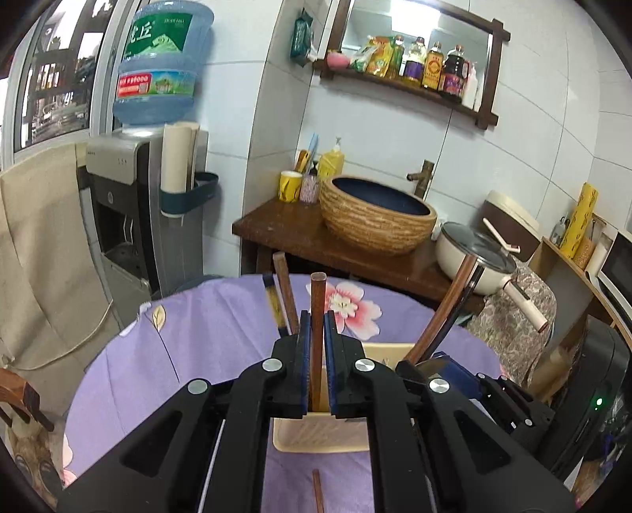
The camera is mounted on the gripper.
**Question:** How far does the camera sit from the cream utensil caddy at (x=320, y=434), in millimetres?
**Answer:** 172

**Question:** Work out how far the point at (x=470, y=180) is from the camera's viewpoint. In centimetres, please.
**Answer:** 83.9

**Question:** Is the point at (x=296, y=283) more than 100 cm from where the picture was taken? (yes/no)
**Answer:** no

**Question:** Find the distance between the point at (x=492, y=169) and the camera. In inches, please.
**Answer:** 31.0

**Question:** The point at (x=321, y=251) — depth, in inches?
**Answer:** 25.3

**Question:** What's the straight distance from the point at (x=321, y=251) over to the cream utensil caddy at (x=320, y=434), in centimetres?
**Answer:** 50.1

